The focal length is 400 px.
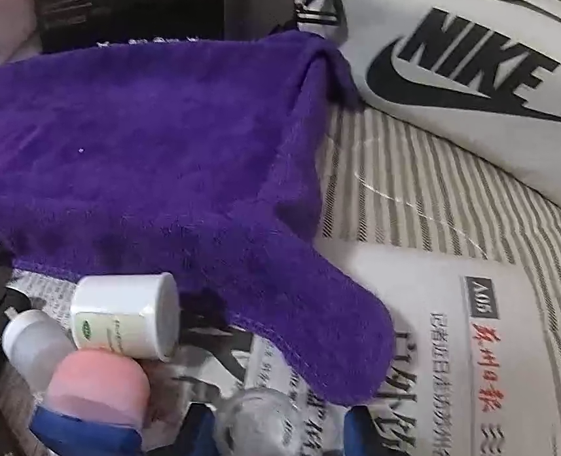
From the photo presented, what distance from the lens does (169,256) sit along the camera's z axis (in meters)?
0.135

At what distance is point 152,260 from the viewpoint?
0.138 m

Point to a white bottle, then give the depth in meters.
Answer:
(127, 314), 0.117 meters

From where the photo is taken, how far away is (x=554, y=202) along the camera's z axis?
22.2 cm

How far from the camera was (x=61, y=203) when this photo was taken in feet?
0.456

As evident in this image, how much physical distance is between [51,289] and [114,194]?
6.1cm

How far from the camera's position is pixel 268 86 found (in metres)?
0.271

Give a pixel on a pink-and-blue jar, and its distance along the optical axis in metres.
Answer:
[94, 399], 0.103 metres

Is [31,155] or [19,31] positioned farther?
[19,31]

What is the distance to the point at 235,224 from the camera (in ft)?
0.418

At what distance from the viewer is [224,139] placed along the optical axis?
0.234 m

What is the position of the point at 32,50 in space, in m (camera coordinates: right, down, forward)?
(-0.274, -0.219, 0.366)

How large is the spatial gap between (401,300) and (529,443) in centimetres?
7.4

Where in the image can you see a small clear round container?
(261, 432)

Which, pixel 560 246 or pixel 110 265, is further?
pixel 560 246

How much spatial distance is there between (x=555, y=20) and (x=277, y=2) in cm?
30.7

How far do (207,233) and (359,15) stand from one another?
7.71 inches

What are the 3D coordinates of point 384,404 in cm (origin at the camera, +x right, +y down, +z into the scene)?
(3.5, 5.7, 12.1)

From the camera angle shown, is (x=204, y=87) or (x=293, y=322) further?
(x=204, y=87)

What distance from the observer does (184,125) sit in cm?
24.6
